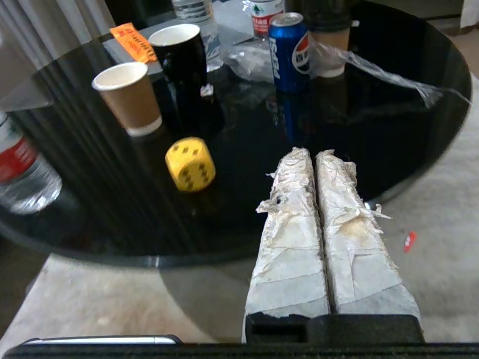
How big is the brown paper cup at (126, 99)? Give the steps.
Actual size ≈ 11.5 cm
Opposite edges: (116, 65), (137, 136)
Apparent size = √((137 - 116)² + (136 - 65)²) = 74 px
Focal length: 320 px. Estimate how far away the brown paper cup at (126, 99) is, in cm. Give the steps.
Distance = focal length × actual size / apparent size = 320 × 11.5 / 74 = 49.7 cm
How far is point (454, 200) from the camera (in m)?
0.895
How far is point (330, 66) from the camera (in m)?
0.574
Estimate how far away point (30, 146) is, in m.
0.410
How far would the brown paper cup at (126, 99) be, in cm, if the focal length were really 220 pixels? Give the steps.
Distance = focal length × actual size / apparent size = 220 × 11.5 / 74 = 34.2 cm
